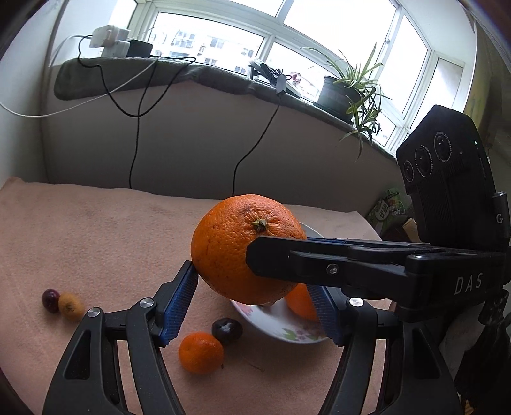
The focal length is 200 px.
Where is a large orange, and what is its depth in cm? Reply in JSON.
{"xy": [236, 252], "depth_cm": 9.4}
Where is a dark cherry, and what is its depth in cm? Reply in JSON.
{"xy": [227, 330], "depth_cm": 14.8}
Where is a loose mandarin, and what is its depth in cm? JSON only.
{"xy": [200, 352], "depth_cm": 11.6}
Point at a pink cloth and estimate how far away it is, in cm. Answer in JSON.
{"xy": [112, 230], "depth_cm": 19.3}
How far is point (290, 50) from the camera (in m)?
0.873
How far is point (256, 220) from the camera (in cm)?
10.2
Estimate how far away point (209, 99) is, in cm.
32.2
